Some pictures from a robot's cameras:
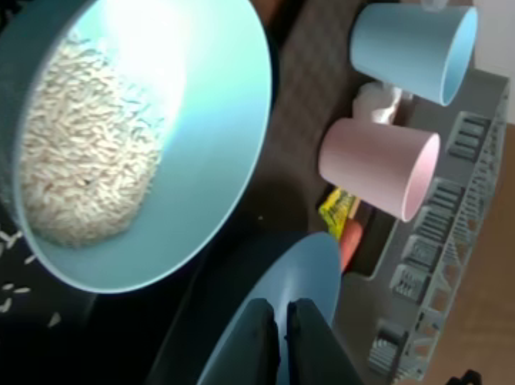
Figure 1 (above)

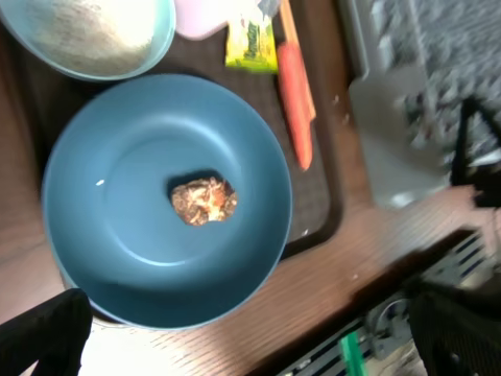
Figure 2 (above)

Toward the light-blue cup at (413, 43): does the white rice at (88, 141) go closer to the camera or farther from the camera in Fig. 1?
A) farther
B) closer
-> A
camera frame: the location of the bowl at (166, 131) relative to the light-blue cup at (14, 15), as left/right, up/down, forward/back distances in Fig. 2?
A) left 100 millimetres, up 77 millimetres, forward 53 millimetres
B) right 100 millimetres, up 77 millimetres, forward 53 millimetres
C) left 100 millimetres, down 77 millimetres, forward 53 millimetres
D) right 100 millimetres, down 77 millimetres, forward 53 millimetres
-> D
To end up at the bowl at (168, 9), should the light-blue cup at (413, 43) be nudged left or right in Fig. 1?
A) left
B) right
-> A
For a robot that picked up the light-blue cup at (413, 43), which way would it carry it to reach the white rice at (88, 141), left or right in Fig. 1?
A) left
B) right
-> A
